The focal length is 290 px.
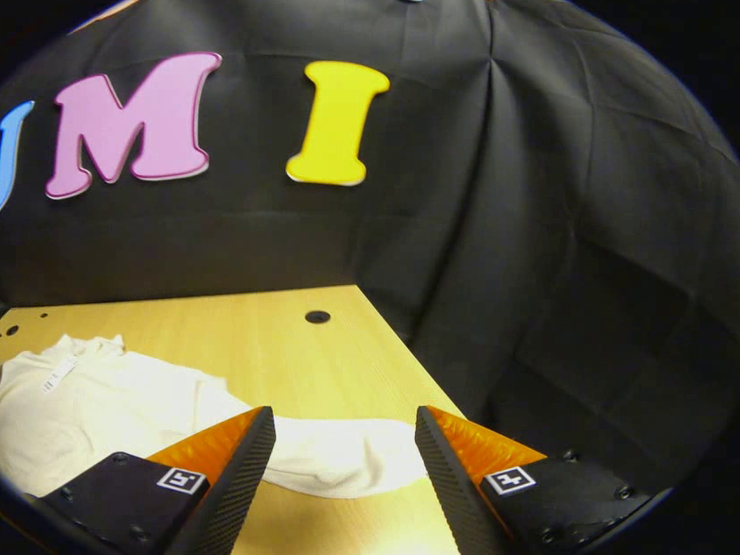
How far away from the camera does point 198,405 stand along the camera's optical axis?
0.978ft

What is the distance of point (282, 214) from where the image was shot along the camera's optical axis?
1.861 ft

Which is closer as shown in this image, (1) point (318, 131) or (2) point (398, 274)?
(1) point (318, 131)

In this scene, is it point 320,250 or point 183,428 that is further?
point 320,250

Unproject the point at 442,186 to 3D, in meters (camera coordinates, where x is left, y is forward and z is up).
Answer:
(-0.180, 0.647, 0.249)

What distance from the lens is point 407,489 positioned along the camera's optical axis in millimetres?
234

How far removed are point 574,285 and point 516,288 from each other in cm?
14.6

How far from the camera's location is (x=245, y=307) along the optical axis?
1.941 feet

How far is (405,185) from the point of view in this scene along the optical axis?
2.072 feet

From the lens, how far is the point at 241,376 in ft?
1.279

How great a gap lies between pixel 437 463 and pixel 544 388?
599mm

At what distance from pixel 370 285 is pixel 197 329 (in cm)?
46.0

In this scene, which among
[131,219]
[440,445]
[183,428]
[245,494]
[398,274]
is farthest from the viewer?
[398,274]

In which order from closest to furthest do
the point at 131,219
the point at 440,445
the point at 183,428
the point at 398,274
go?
the point at 440,445 → the point at 183,428 → the point at 131,219 → the point at 398,274

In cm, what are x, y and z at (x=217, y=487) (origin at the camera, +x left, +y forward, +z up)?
(4.7, 5.7, -7.8)

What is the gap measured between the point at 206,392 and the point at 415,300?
0.595m

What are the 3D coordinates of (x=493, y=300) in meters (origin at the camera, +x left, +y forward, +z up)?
(-0.300, 0.642, -0.060)

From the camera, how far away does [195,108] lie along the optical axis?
1.142 feet

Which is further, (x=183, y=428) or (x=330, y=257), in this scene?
(x=330, y=257)

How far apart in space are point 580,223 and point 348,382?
56.9 cm

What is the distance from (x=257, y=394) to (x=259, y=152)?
0.480m

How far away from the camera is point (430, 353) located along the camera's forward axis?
0.788 meters

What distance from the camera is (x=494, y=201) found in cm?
60.5
